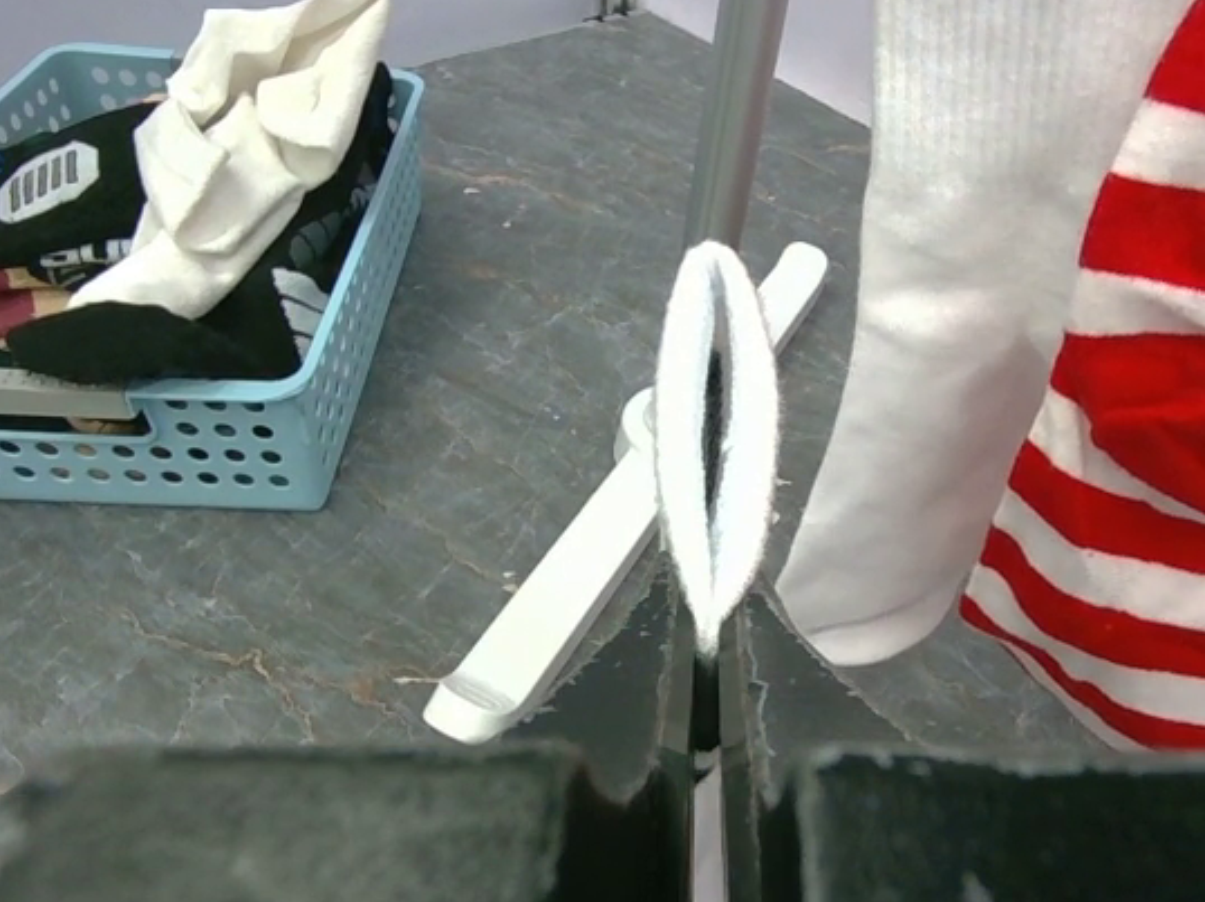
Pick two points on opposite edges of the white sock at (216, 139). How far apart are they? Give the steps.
Physical size ≈ 7.5 cm
Opposite edges: (160, 106), (304, 192)
Apparent size = √((304 - 160)² + (192 - 106)²) = 168 px
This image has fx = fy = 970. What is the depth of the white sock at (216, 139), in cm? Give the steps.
Distance from the camera = focal length × physical size / apparent size = 970 × 7.5 / 168 = 43.3 cm
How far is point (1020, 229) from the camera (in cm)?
22.6
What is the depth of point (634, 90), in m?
0.78
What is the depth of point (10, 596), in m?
0.39
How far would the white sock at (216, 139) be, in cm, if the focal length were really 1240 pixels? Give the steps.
Distance from the camera = focal length × physical size / apparent size = 1240 × 7.5 / 168 = 55.4 cm
